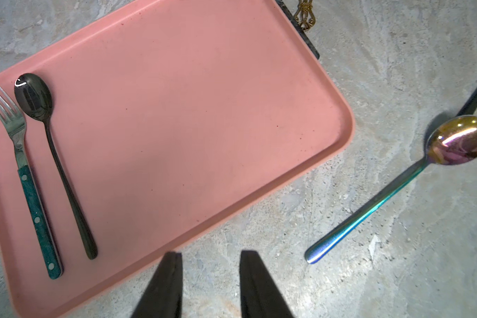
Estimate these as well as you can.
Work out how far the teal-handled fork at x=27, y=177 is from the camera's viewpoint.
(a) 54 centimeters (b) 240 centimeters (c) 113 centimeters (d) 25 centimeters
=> d
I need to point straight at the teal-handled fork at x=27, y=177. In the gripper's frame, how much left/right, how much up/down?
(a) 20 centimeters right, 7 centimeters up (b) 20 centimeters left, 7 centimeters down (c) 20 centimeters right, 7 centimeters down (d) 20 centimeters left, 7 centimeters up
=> b
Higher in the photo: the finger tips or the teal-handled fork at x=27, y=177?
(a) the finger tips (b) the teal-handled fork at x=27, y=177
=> b
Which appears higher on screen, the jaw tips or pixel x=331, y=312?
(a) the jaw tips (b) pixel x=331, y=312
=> a
